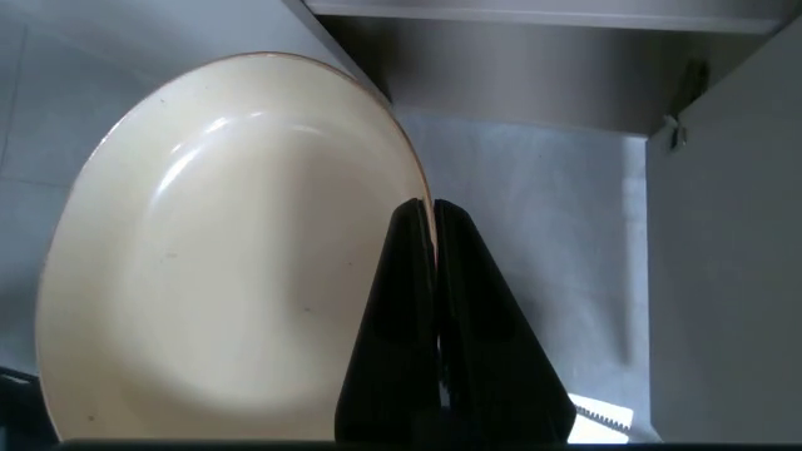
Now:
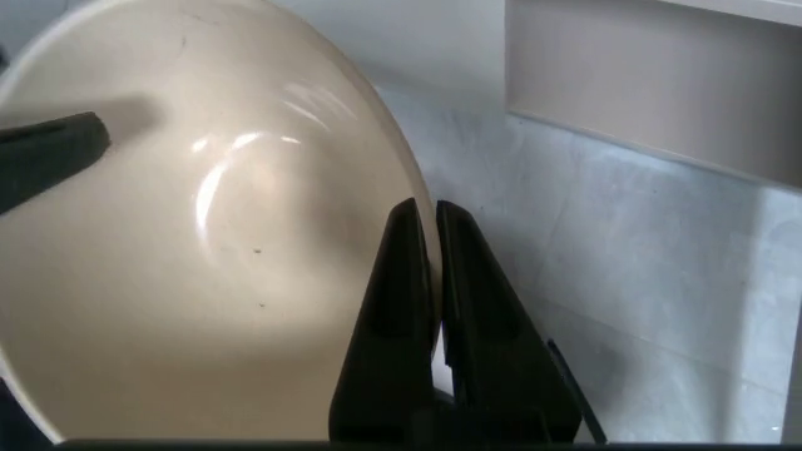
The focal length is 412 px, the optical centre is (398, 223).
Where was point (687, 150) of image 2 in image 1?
[539, 118]
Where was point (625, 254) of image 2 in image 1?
[525, 214]
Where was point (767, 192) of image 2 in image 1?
[627, 140]
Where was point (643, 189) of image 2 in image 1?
[530, 156]
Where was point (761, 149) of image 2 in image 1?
[593, 106]
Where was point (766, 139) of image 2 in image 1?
[595, 97]
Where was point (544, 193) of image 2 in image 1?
[450, 174]
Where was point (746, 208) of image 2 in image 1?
[615, 156]
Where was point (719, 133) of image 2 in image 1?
[560, 99]
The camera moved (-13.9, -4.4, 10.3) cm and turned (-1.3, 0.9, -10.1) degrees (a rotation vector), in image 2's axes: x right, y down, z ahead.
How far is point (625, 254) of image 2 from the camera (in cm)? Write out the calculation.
In image 1: (525, 214)
Lens distortion: small
With the camera's turn undone = (525, 214) rotated by (1.3, -0.9, 10.1) degrees = (518, 227)
Disparity in x = 518 - 625 = -107 px
Pixels from centre = 518 - 398 = 120 px
Depth = (focal length × move right - pixels from centre × move ahead) / disparity = (412 × (-13.9) - 120 × 10.3) / (-107) = (-5726.8 - 1236) / (-107) = -6962.8 / (-107) = 65.1 cm
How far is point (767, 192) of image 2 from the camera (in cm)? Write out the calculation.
In image 1: (627, 140)
Lens distortion: small
With the camera's turn undone = (627, 140) rotated by (1.3, -0.9, 10.1) degrees = (631, 172)
Disparity in x = 631 - 767 = -136 px
Pixels from centre = 631 - 398 = 233 px
Depth = (focal length × move right - pixels from centre × move ahead) / disparity = (412 × (-13.9) - 233 × 10.3) / (-136) = (-5726.8 - 2399.9) / (-136) = -8126.7 / (-136) = 59.8 cm
